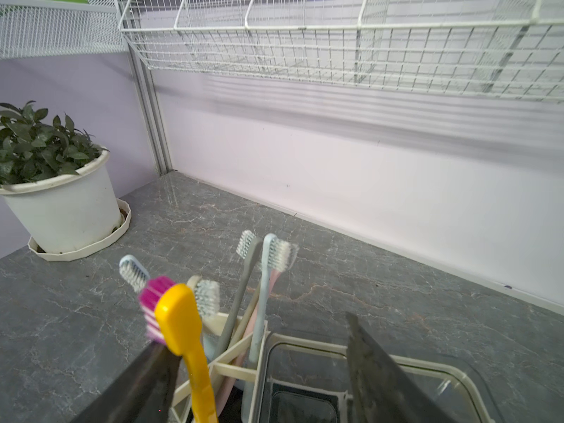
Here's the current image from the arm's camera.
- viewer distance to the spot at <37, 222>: 0.33 meters
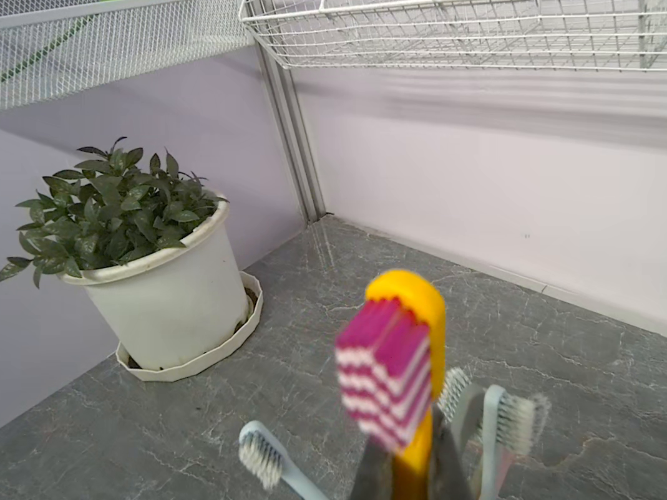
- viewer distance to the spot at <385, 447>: 0.08 meters
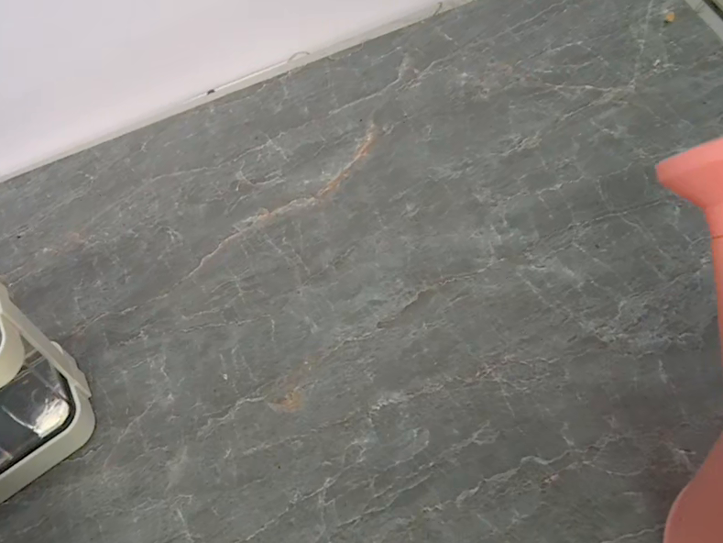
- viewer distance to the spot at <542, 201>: 0.43 meters
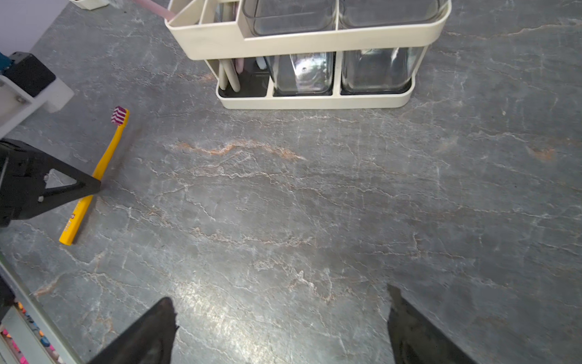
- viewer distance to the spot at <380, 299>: 0.21 meters
